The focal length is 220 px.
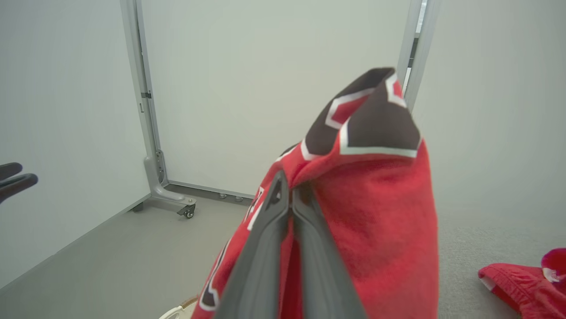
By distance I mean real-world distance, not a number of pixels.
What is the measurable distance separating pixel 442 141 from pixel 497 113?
0.566 ft

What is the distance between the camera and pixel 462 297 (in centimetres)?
28.0

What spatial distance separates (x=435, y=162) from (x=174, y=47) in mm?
1059

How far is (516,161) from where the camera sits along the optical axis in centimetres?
68.4

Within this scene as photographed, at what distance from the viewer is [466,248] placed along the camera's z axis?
0.353 metres

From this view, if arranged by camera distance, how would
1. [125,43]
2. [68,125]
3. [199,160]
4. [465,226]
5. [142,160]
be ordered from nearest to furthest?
[465,226], [68,125], [125,43], [142,160], [199,160]

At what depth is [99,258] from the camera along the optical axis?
72.6 centimetres

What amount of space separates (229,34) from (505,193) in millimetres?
1126

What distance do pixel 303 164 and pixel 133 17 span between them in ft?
3.390

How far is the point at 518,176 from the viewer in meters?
0.696

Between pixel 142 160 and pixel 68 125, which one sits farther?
pixel 142 160

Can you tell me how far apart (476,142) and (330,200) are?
870mm

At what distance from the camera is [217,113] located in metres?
0.889

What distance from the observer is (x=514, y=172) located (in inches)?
27.43

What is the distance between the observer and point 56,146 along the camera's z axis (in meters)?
0.587

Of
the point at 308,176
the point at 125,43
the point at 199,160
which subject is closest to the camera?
the point at 308,176

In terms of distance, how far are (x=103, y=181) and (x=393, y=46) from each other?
1.064m

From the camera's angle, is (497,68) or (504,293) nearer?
(504,293)

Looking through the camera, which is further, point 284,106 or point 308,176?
point 284,106

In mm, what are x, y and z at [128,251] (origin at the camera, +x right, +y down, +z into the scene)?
(-548, 332, 759)

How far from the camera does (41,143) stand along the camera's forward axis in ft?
1.812

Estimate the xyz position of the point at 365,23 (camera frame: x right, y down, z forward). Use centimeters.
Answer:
(26.1, -42.2, 66.5)

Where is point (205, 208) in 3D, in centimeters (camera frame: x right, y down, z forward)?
(-35.7, 23.2, 100.6)
